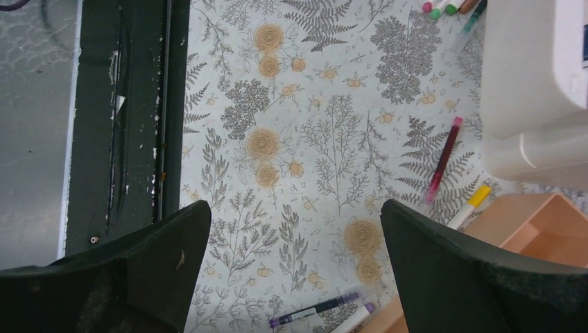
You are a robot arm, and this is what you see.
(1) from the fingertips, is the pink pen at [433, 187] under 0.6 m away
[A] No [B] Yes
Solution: B
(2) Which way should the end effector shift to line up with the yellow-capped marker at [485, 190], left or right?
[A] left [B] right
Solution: B
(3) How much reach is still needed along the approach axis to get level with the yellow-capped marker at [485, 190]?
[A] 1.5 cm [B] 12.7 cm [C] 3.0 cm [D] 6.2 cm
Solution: B
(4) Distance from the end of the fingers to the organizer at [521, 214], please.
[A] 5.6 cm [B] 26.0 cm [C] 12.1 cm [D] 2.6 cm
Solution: B
